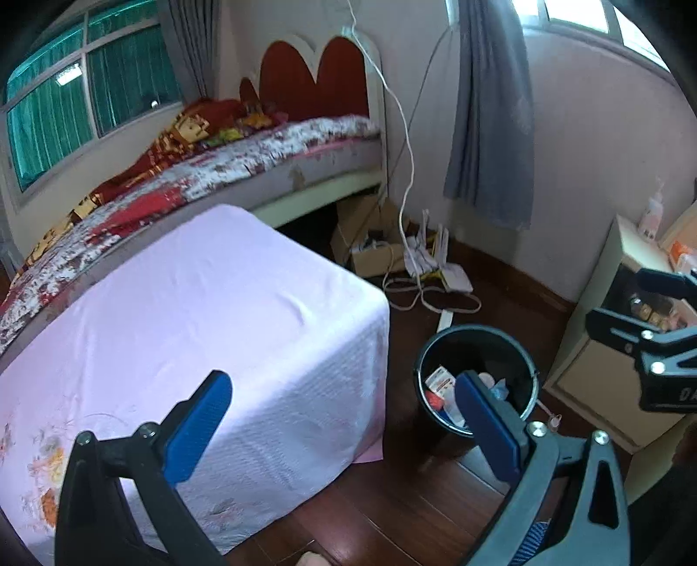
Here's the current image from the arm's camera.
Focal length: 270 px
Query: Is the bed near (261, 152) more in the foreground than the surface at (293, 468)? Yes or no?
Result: No.
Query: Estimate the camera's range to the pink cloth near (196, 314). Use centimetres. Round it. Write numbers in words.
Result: Thirty-two centimetres.
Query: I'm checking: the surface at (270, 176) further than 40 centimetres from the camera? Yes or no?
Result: Yes.
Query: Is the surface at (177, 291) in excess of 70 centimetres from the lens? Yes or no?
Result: No.
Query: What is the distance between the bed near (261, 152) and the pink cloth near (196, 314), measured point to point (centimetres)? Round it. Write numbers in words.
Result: Sixty-two centimetres.
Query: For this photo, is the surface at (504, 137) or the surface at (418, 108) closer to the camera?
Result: The surface at (504, 137).
